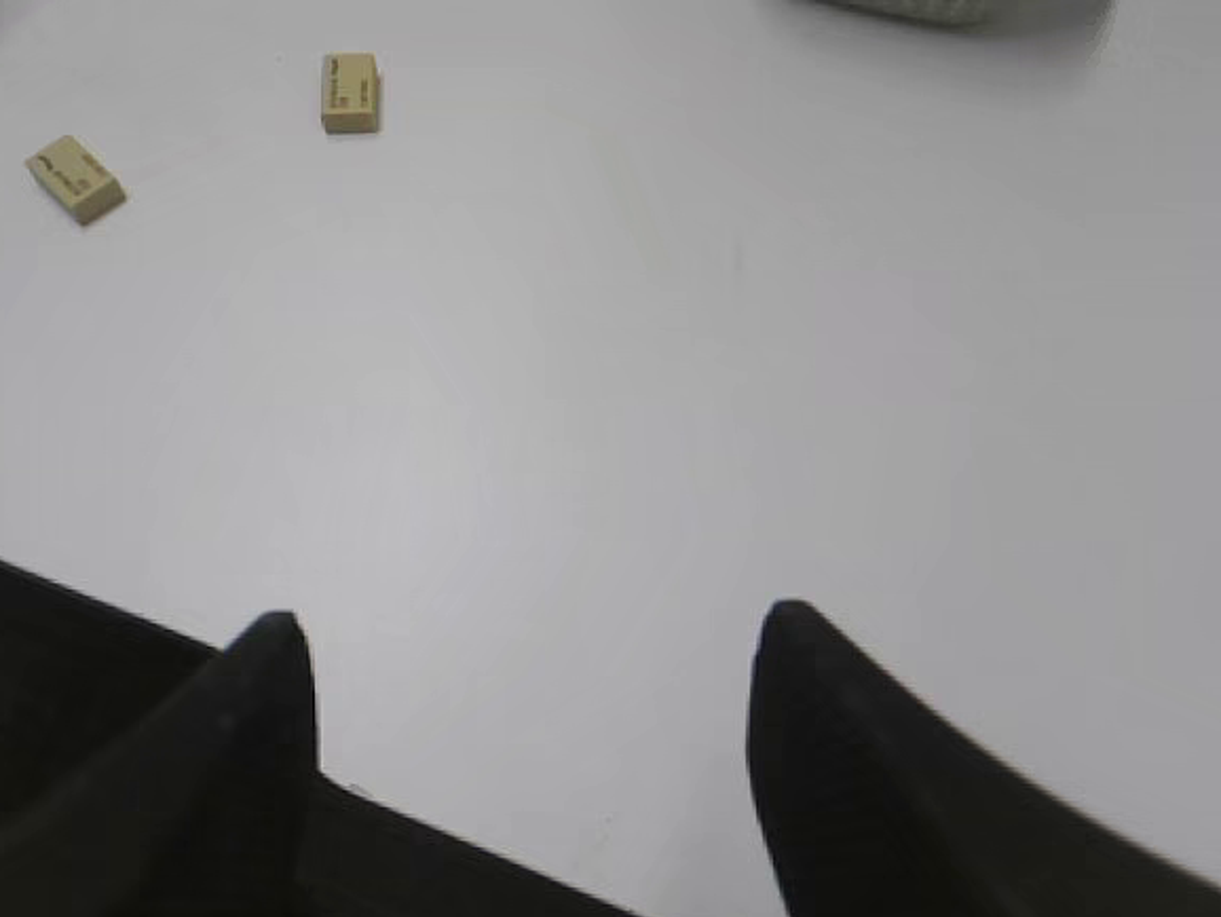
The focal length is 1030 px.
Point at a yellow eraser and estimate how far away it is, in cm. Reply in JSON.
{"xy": [64, 167], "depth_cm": 40.0}
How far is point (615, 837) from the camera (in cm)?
30.7
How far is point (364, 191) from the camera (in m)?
0.411
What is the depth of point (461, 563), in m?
0.343
